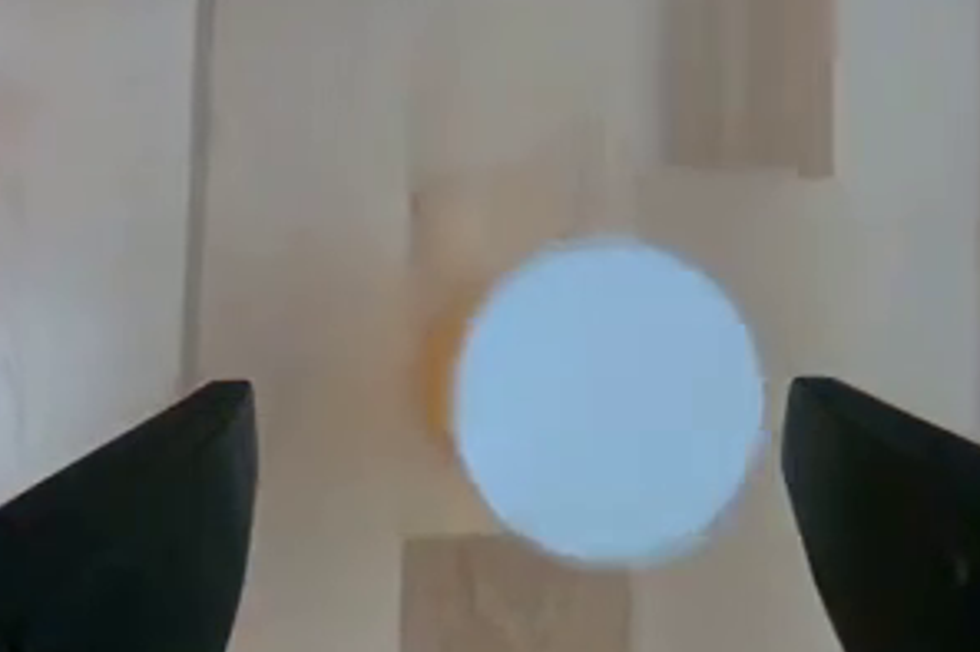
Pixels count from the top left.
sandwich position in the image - Can't see any sandwich
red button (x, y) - Not found
